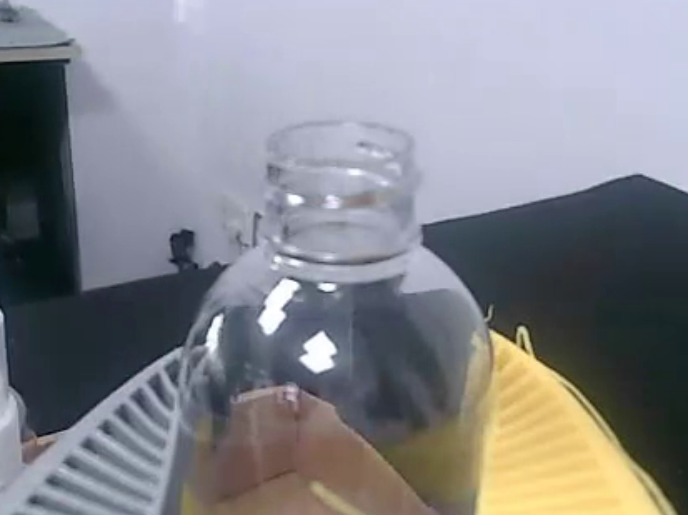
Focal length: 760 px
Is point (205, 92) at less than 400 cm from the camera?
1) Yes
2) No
1
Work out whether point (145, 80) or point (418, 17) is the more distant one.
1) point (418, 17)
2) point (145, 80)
2
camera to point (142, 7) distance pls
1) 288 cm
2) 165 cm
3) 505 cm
2
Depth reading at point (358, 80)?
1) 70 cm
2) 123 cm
2
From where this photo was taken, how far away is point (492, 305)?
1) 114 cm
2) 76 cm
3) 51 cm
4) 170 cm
3
